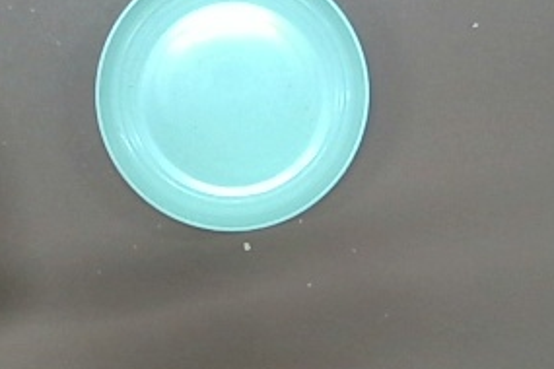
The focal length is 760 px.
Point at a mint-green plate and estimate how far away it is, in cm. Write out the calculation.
Location: (234, 76)
Opposite edges: (96, 94), (368, 94)
Size in the image = 368 - 96 = 272 px
Real size ~ 19.8 cm
Distance = focal length * real size / size in the image = 760 * 19.8 / 272 = 55.3 cm
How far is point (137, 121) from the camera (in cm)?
56.1
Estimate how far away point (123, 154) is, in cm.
55.7
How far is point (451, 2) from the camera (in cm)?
55.7
